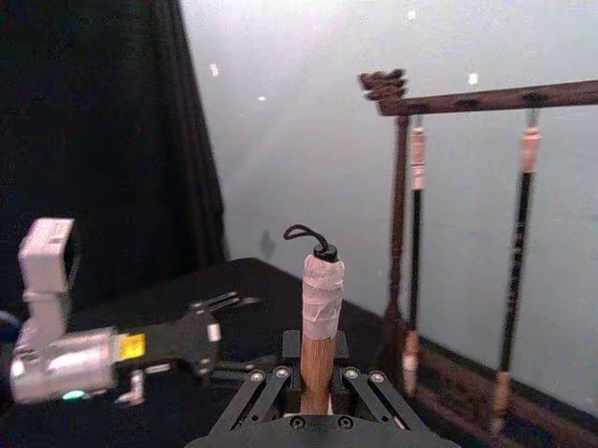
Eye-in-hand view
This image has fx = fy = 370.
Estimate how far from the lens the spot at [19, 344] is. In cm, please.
30.7cm
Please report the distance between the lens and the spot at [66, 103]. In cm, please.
77.5cm
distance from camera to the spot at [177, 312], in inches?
27.4in
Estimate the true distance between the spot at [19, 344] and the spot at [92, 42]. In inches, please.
28.4in
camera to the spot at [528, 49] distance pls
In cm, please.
36.1cm
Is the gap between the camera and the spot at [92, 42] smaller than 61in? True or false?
true
